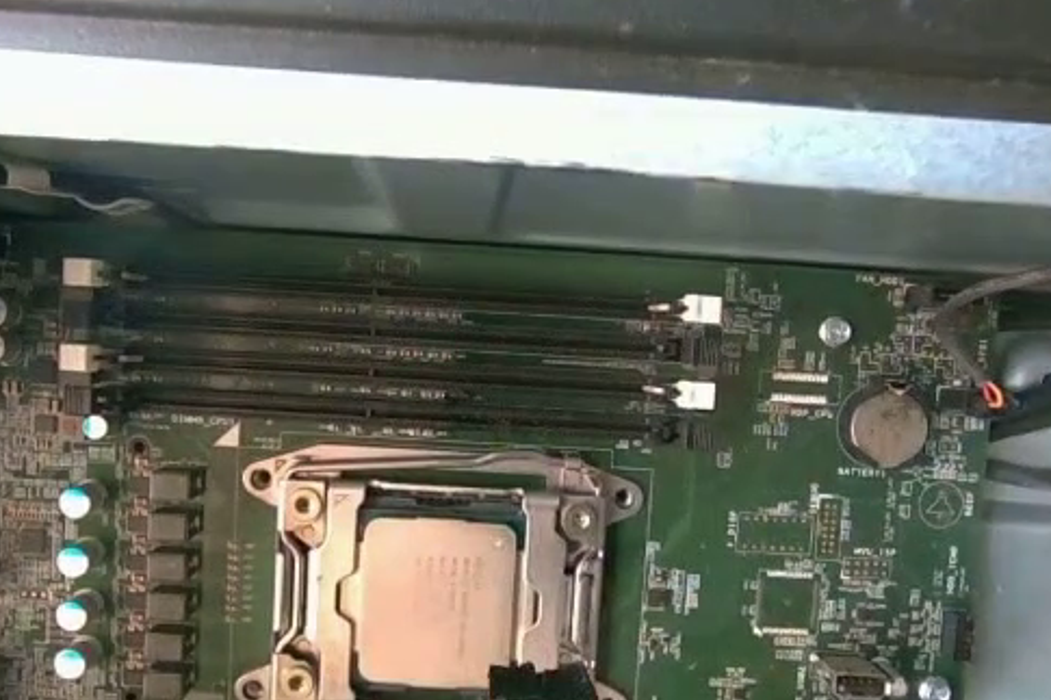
If the photo were mistakenly rotated 180 degrees and then flipped left-to-right, which side of centre would the coin battery near column 883, row 421 be on, right or left?
Right
A hand reaching in from which edge of the photo is less likely to knock the coin battery near column 883, row 421, right or left?
Left
Would a positive result for the width of the coin battery near column 883, row 421 minus the width of the cpu indicate a calculation mistake?
Yes
If the coin battery near column 883, row 421 were set centered on the cpu, would some of the cpu still show around it when seen from above?
Yes
Would a line sliding down from the top of the photo reach the coin battery near column 883, row 421 before the cpu?
Yes
